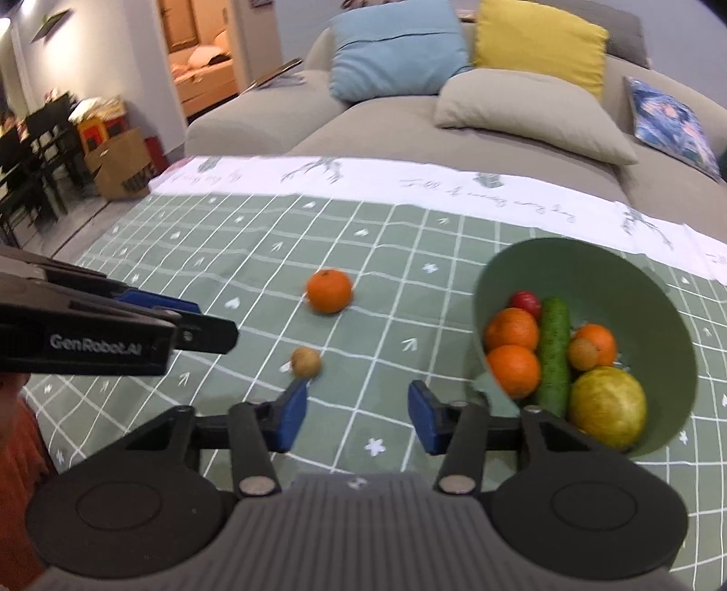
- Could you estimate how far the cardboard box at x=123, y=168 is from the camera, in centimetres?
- It's 146.2 centimetres away.
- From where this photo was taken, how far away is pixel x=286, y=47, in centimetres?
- Close to 122.9 centimetres.
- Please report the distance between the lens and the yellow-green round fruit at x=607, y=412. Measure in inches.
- 6.9 inches.
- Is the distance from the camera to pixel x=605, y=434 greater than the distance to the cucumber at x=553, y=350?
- No
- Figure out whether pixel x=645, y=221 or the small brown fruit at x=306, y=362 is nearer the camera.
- It's the small brown fruit at x=306, y=362.
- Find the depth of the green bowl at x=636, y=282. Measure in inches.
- Approximately 9.0 inches.
